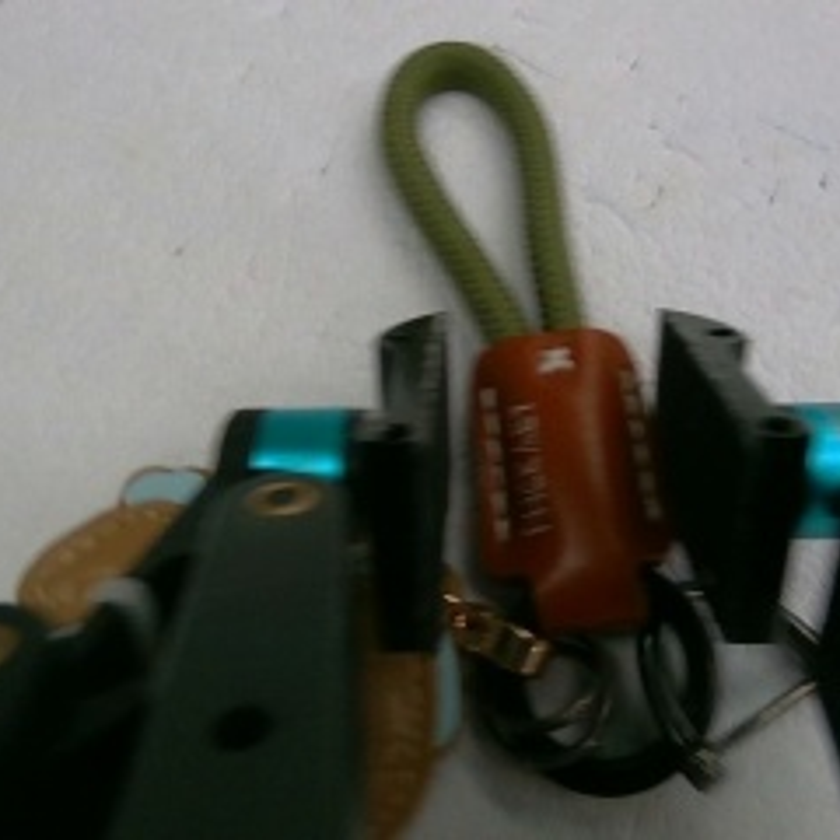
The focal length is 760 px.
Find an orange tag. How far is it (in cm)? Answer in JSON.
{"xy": [572, 533], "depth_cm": 9.2}
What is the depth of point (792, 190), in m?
0.131
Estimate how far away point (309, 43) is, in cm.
14.1
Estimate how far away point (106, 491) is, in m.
0.102
